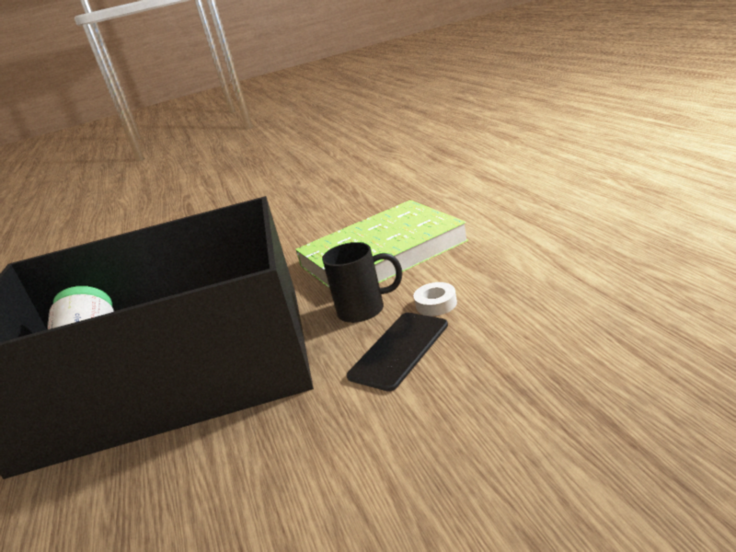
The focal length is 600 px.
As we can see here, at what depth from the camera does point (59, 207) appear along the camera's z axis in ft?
5.630

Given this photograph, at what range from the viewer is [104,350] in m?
0.668

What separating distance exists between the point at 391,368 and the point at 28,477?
445mm

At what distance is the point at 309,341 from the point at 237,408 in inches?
5.82

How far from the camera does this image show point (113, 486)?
66.7 centimetres

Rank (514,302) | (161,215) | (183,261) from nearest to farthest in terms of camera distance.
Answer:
1. (514,302)
2. (183,261)
3. (161,215)

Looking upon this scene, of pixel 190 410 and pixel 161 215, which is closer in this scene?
pixel 190 410

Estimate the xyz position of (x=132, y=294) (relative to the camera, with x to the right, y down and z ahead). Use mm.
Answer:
(-356, 29, 915)

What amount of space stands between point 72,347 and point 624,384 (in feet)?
1.959

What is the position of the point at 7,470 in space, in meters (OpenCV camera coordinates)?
(-0.424, 0.229, 0.711)

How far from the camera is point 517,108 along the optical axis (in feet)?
5.403

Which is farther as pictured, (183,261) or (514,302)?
(183,261)

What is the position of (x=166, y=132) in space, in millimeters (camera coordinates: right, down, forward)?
(-784, -561, 2355)

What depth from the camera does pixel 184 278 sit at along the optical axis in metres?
0.919

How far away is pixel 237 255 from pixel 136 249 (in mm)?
145

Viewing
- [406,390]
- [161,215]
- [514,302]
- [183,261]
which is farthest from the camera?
[161,215]

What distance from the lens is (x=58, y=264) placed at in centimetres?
87.3

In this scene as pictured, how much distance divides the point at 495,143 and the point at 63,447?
1095mm

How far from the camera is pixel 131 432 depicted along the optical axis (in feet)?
2.367

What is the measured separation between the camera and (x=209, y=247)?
2.971ft

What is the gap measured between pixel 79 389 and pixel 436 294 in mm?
474

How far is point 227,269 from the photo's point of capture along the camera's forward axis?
92.7 cm

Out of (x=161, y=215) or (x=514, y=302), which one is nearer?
(x=514, y=302)
